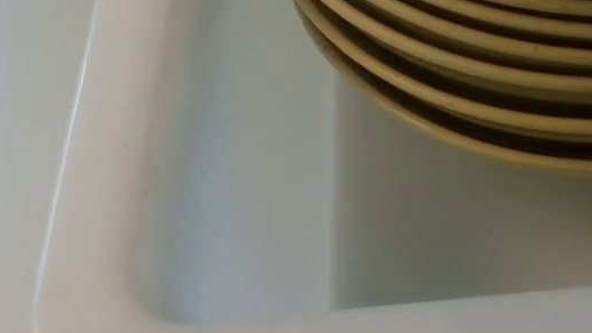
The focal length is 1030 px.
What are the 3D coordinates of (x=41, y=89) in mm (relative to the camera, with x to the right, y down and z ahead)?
(-109, -34, 468)

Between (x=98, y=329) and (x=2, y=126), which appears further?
(x=2, y=126)

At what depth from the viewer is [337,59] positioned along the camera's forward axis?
314 millimetres

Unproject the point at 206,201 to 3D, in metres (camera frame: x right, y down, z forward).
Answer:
(-0.021, 0.008, 0.248)

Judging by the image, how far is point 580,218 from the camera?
35.6 centimetres

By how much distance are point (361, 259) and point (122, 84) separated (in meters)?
0.14

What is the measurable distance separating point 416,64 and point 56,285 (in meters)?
0.11

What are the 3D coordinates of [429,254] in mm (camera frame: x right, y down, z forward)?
(47, 31, 363)

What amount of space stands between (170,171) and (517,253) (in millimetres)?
155

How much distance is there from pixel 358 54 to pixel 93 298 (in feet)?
0.36

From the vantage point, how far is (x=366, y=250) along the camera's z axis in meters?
0.37

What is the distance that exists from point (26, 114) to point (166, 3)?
208 millimetres

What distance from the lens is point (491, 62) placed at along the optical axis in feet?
0.86

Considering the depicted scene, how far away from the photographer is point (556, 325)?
192 millimetres

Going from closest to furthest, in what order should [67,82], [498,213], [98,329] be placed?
[98,329]
[498,213]
[67,82]

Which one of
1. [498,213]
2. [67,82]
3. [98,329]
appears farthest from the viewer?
[67,82]

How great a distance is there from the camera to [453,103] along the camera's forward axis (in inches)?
10.82

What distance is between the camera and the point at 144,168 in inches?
9.48

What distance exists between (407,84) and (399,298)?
0.328ft

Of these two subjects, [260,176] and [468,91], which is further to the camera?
[260,176]

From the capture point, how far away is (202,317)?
22.0 cm

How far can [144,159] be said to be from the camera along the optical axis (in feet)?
0.79
